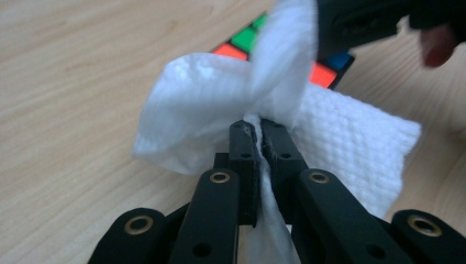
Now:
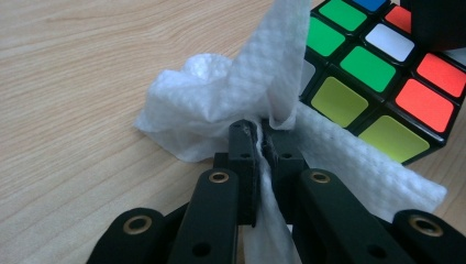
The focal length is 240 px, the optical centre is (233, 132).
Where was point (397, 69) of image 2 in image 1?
moved
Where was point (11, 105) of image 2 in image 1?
[46, 137]
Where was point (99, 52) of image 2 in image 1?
[106, 89]
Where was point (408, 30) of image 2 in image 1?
moved
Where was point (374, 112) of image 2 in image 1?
moved
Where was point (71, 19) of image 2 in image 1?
[84, 65]
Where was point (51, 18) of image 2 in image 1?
[68, 66]
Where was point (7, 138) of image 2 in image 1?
[46, 162]
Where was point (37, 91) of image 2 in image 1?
[64, 125]
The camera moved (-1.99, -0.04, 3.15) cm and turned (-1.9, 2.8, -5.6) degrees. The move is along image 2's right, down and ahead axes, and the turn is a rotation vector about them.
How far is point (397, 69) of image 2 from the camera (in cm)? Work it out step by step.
Match in image 1: it moved, so can't triangulate
Estimated depth ≈ 7.3 cm
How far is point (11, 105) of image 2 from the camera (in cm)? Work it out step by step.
Match in image 1: (46, 137)
Lens distortion: small
With the camera's turn undone = (46, 137) rotated by (1.9, -2.8, 5.6) degrees = (27, 109)
Parallax in x = 27 - 11 = 16 px
Pixels from centre = 27 - 233 = -206 px
Depth = (focal length · move right - pixels from centre · move ahead) / parallax = (240 · (-1.99) - (-206) · 3.15) / 16 = (-477.6 - (-648.9)) / 16 = 171.3 / 16 = 10.7 cm
